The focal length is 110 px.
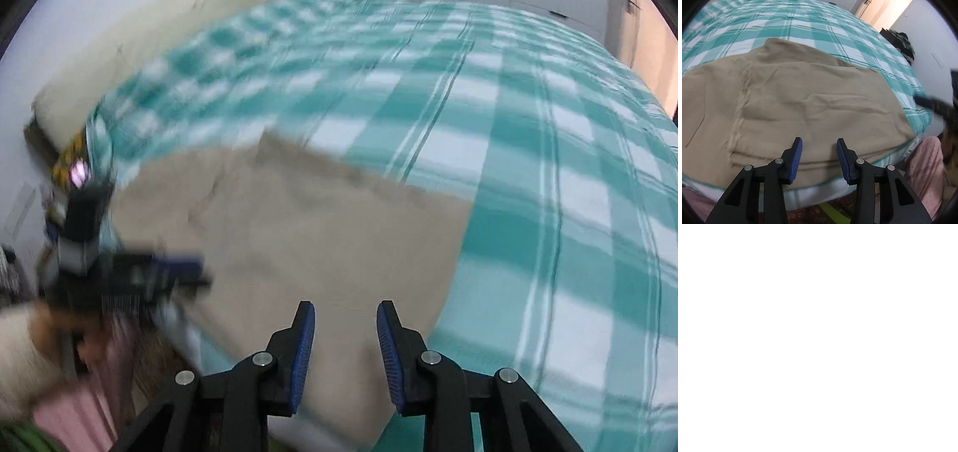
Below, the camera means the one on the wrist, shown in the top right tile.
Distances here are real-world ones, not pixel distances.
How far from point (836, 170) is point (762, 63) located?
0.210 meters

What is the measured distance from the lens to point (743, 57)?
14.8cm

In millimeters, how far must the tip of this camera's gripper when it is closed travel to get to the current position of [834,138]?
21

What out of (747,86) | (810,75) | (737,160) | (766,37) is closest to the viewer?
(737,160)

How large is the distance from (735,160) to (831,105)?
0.147m

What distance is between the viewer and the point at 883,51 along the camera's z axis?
459 mm

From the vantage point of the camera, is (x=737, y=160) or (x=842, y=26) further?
(x=842, y=26)

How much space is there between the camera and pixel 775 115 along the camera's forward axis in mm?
125

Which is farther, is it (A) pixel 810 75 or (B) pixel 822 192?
(A) pixel 810 75

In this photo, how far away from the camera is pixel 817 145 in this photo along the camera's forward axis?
0.119m

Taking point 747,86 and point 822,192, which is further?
point 747,86

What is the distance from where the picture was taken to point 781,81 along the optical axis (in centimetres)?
15.5

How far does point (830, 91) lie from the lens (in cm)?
17.2

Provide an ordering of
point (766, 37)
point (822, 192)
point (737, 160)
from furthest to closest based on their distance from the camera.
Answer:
point (766, 37) > point (822, 192) > point (737, 160)

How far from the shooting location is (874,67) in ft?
0.986

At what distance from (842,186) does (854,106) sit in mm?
125

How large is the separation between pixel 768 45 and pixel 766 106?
133mm

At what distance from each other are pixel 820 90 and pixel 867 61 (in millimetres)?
265

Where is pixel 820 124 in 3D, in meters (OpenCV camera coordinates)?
(0.002, 0.014, 0.134)

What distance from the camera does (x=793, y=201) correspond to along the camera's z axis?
0.308ft

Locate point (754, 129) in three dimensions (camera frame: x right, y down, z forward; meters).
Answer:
(-0.073, 0.018, 0.106)

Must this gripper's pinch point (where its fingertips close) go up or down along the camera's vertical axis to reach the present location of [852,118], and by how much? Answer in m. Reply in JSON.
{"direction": "up", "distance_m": 0.028}

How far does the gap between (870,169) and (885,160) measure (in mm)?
122

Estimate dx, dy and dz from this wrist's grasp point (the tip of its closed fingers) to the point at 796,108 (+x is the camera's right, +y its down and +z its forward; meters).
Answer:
(-0.029, -0.042, 0.008)

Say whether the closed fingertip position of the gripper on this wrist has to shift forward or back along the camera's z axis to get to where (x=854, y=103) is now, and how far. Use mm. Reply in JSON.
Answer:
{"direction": "forward", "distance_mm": 42}

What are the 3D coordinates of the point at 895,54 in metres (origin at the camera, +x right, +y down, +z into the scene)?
(0.555, -0.430, 0.524)

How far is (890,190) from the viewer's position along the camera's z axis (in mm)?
45
